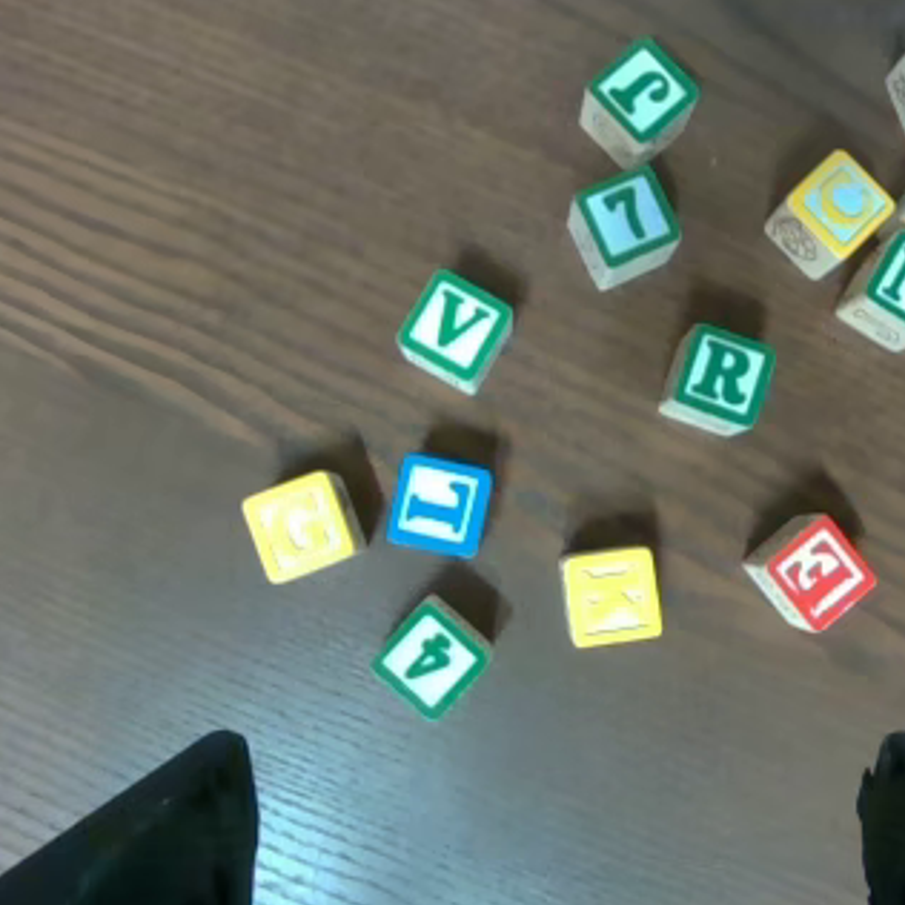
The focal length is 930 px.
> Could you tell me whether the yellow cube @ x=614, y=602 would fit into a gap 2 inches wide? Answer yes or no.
Yes
